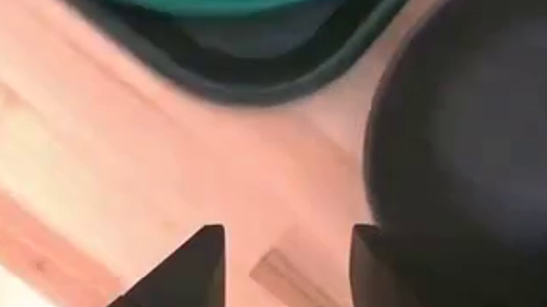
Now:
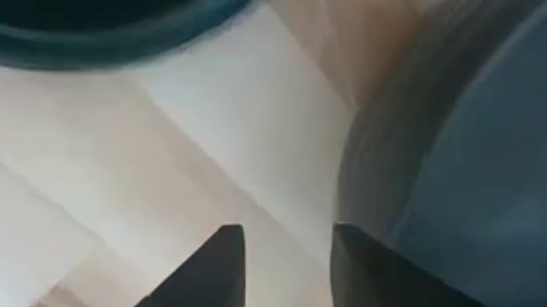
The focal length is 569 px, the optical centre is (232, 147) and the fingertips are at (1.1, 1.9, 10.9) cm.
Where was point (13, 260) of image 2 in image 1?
[246, 228]
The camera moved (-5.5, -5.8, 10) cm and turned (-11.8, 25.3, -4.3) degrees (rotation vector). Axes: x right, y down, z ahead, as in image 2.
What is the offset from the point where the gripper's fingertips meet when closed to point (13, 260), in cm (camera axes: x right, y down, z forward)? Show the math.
Match in image 1: (246, 228)
Lens distortion: small
Without the rotation = (246, 228) rotated by (11.8, -25.3, 4.3) degrees = (-22, 101)
Parallax in y = 101 - 260 = -159 px
Pixels from centre = 101 - 147 = -46 px
Depth = (focal length * move down - pixels from centre * move ahead) / parallax = (569 * (-5.8) - (-46) * 10) / (-159) = (-3300.2 - (-460)) / (-159) = -2840.2 / (-159) = 17.9 cm
Right of the camera = (x - centre x) * depth / focal length = (13 - 232) * 17.9 / 569 = -6.9 cm
Down from the camera = (y - centre y) * depth / focal length = (260 - 147) * 17.9 / 569 = 3.6 cm
From the fingertips = (right, down, depth) - fingertips = (-6.9, 3.6, 17.9) - (1.1, 1.9, 10.9) = (-8.0, 1.7, 7.0) cm
Would closing now pinch that exact spot? no
